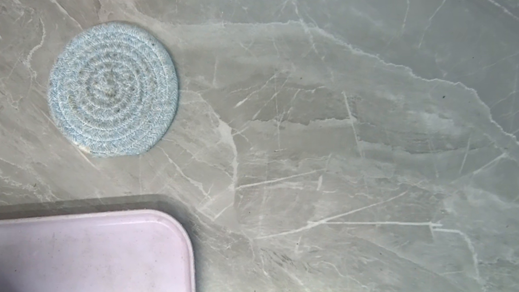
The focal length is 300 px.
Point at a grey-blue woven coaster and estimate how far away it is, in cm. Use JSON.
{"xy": [112, 79], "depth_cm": 24.2}
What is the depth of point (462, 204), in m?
0.23
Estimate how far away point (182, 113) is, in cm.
24.3
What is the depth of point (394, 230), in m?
0.23
